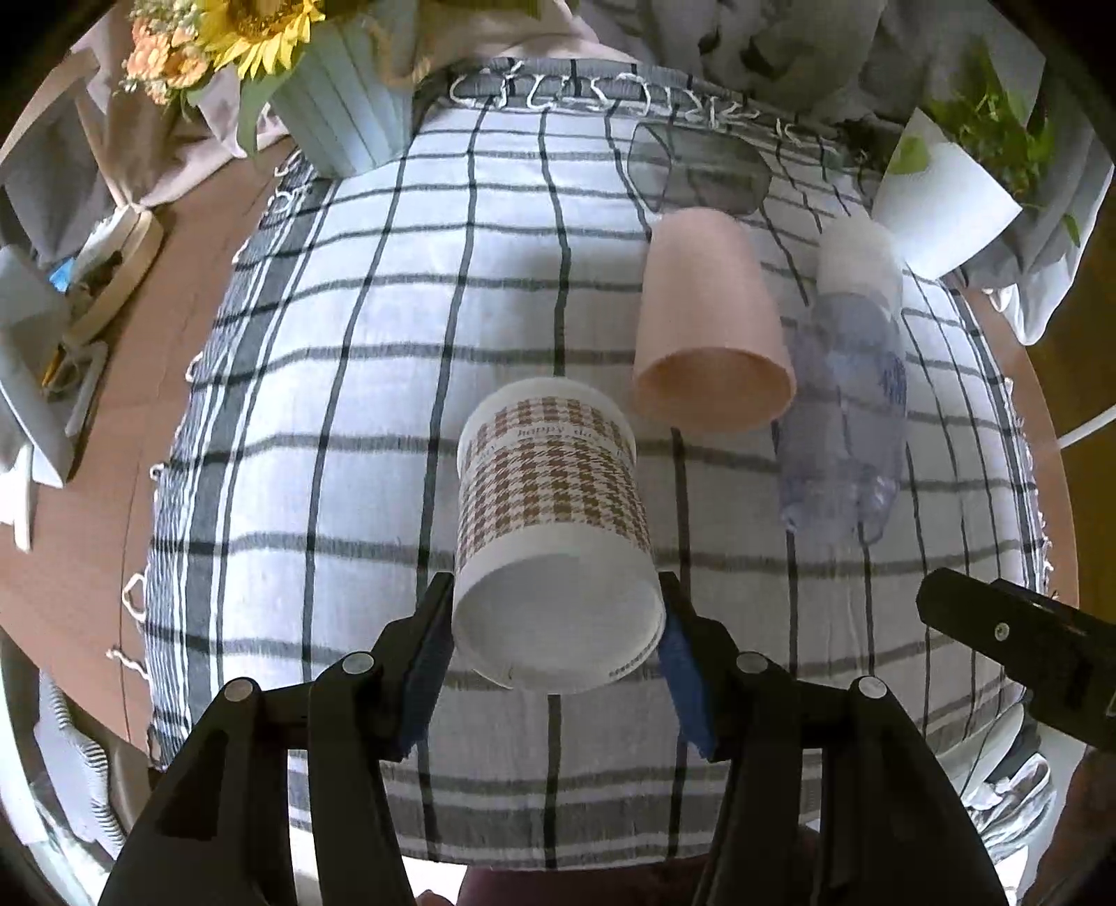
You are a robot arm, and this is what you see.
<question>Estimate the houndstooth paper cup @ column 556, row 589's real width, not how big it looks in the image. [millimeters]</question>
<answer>49 mm</answer>
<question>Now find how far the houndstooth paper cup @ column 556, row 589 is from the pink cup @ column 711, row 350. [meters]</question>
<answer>0.109 m</answer>
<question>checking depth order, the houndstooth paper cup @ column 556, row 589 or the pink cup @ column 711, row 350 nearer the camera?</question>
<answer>the houndstooth paper cup</answer>
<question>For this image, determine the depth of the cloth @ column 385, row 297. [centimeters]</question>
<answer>22.9 cm</answer>
